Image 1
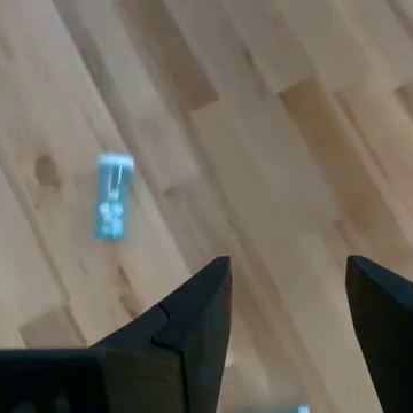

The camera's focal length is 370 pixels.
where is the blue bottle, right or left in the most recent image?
left
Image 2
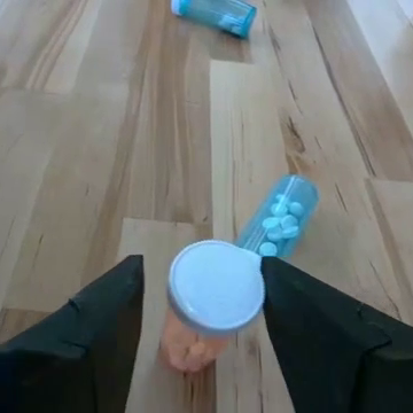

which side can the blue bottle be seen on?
right
